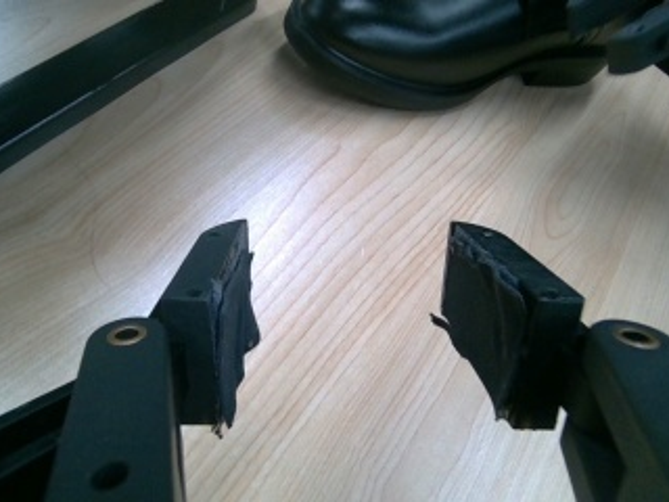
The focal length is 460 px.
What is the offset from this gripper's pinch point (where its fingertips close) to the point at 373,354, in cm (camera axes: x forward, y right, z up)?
(10.0, 1.5, -4.6)

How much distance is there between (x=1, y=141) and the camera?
0.182 meters

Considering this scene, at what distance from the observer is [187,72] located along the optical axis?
246 mm

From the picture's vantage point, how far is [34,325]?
166 millimetres

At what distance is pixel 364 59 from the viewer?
0.249m

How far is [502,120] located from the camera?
32.4 cm

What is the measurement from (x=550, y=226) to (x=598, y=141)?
110 millimetres

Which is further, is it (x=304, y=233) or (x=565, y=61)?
(x=565, y=61)

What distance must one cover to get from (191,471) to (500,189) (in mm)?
235

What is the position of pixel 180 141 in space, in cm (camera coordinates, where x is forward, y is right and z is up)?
(22.5, -7.8, 5.6)

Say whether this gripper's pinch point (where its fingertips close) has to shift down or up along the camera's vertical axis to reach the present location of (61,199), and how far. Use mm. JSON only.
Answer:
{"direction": "up", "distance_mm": 25}

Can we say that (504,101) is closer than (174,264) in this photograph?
No

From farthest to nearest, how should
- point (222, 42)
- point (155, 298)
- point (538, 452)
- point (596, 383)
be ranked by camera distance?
point (222, 42), point (538, 452), point (155, 298), point (596, 383)

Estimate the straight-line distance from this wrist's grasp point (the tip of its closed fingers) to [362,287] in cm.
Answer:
11.5

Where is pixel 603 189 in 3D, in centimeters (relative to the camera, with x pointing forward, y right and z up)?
(32.8, 18.6, 4.3)

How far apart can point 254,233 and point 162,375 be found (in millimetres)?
159

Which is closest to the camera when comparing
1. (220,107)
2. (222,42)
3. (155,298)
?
(155,298)

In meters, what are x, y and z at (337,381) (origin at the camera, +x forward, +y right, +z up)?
(0.200, 0.001, -0.057)

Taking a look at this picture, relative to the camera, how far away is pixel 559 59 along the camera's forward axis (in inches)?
12.90

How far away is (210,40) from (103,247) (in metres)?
0.145

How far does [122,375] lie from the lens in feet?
0.201

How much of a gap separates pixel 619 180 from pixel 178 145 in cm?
30.6

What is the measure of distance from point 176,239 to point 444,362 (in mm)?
139

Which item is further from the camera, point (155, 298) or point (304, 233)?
point (304, 233)

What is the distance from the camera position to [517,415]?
0.268ft

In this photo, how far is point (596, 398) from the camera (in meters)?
0.070

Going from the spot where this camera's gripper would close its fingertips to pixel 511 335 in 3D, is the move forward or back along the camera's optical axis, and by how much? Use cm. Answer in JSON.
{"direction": "back", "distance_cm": 3.1}
